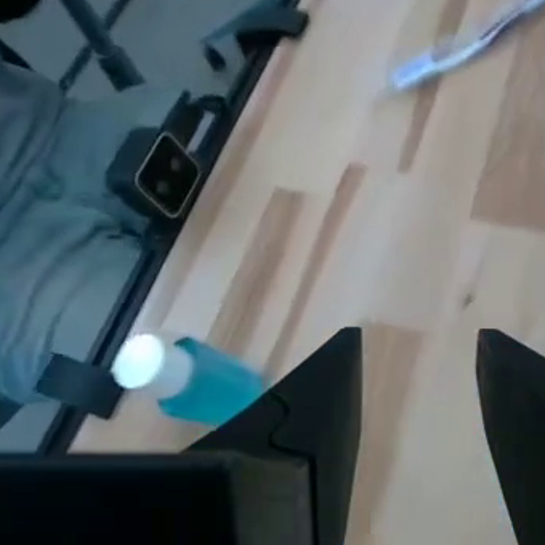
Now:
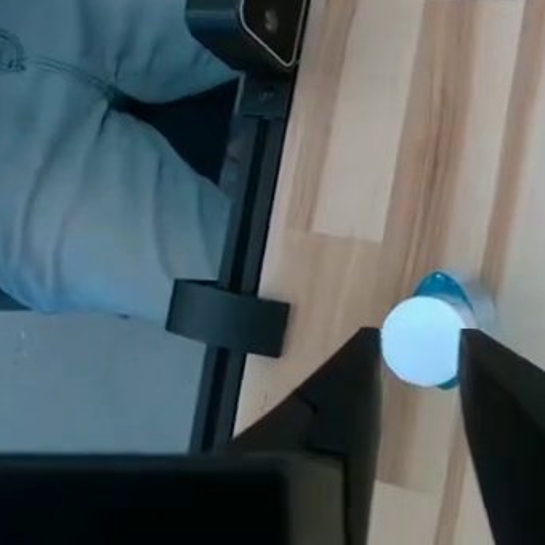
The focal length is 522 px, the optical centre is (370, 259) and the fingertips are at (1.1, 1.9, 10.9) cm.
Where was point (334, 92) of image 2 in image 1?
[202, 241]
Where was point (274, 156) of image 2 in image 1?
[152, 274]
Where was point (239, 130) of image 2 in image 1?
[137, 256]
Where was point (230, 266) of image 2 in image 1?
[98, 349]
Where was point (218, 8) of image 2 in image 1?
[126, 174]
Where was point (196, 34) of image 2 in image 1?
[113, 189]
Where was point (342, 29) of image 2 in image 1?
[219, 201]
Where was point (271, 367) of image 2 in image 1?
[100, 426]
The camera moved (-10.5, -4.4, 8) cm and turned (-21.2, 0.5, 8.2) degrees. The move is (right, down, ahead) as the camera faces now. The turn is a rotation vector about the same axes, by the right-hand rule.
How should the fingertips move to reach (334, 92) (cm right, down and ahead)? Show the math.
Same point in image 1: (202, 241)
Lens distortion: small
Without the rotation = (202, 241) rotated by (21.2, -0.5, -8.2) degrees = (168, 64)
Shift in x = 168 − 334 = -166 px
Pixels from centre = 168 − 370 = -202 px
Depth = (focal length × move right − pixels from centre × move ahead) / shift = (522 × (-10.5) − (-202) × 8) / (-166) = (-5481 − (-1616)) / (-166) = -3865 / (-166) = 23.3 cm
Right of the camera = (x − centre x) × depth / focal length = (334 − 370) × 23.3 / 522 = -1.6 cm
Down from the camera = (y − centre y) × depth / focal length = (92 − 259) × 23.3 / 522 = -7.5 cm
From the fingertips = (right, down, depth) − fingertips = (-1.6, -7.5, 23.3) − (1.1, 1.9, 10.9) = (-2.7, -9.4, 12.4) cm
Between the fingers? no
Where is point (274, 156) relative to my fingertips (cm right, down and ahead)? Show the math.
Same point in image 1: (152, 274)
Lens distortion: small
Without the rotation = (152, 274) rotated by (21.2, -0.5, -8.2) degrees = (126, 108)
Shift in x = 126 − 274 = -148 px
Pixels from centre = 126 − 370 = -244 px
Depth = (focal length × move right − pixels from centre × move ahead) / shift = (522 × (-10.5) − (-244) × 8) / (-148) = (-5481 − (-1952)) / (-148) = -3529 / (-148) = 23.8 cm
Right of the camera = (x − centre x) × depth / focal length = (274 − 370) × 23.8 / 522 = -4.4 cm
Down from the camera = (y − centre y) × depth / focal length = (156 − 259) × 23.8 / 522 = -4.7 cm
From the fingertips = (right, down, depth) − fingertips = (-4.4, -4.7, 23.8) − (1.1, 1.9, 10.9) = (-5.5, -6.6, 12.9) cm
Between the fingers? no
